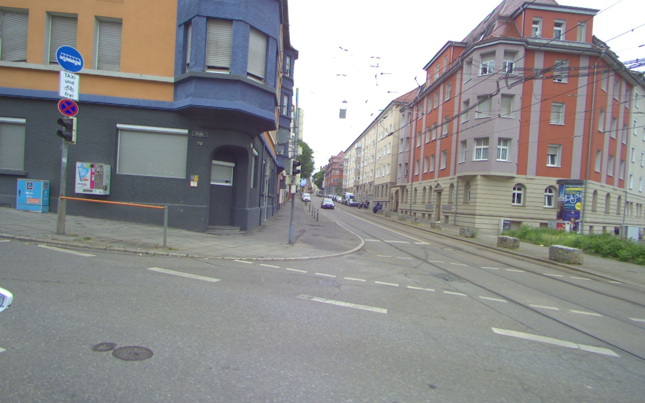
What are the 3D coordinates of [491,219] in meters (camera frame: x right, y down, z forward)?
(13.55, 0.70, 26.77)

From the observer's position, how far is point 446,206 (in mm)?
31967

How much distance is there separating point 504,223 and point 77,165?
27.5 m

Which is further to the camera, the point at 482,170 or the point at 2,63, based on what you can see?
the point at 482,170

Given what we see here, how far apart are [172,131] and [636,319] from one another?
13.3 meters

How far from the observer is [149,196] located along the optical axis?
38.8ft

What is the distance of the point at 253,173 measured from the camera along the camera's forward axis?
621 inches

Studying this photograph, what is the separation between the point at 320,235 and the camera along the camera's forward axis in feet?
51.3

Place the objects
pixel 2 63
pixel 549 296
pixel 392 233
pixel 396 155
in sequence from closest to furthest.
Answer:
pixel 549 296
pixel 2 63
pixel 392 233
pixel 396 155

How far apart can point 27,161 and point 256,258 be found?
9.34 meters

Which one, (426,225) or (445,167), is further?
(445,167)

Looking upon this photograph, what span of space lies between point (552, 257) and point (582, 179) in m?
19.5

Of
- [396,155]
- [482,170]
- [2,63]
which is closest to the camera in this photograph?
[2,63]

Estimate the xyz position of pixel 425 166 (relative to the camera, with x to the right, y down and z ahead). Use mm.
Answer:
(11679, -4864, 38277)

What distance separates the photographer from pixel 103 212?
1166 cm

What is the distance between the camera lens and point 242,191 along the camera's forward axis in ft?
43.6

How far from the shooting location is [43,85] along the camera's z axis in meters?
11.4

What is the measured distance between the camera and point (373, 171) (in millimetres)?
64952

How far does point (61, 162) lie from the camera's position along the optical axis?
1157 cm

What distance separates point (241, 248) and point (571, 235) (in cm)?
1863

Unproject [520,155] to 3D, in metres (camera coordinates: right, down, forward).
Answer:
(15.87, -4.23, 26.74)

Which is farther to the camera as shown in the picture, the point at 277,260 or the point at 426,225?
the point at 426,225

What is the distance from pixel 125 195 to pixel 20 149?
395cm
